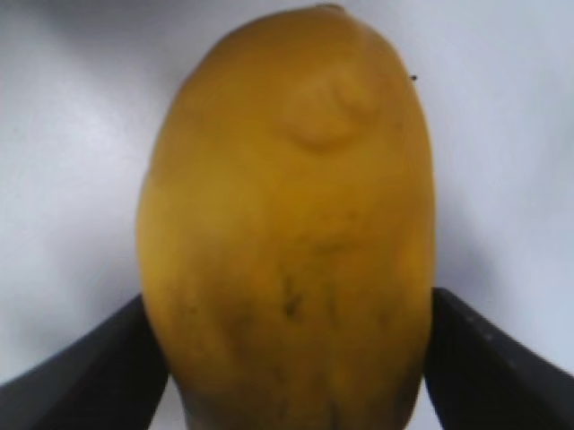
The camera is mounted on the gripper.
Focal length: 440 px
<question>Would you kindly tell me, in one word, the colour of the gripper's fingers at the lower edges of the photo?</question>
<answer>Black</answer>
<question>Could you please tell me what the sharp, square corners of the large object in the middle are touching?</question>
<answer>It has no square corners; it's rounded.</answer>
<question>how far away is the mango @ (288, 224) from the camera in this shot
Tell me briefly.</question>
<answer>Roughly 2.9 in from the viewpoint.</answer>
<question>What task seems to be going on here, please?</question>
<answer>The gripper seems to be grasping or handling a rounded, fruit-like object.</answer>
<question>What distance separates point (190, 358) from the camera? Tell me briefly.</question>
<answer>Maybe 3.2 in.</answer>
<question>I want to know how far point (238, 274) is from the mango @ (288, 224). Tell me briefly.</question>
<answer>Roughly 0.5 in.</answer>
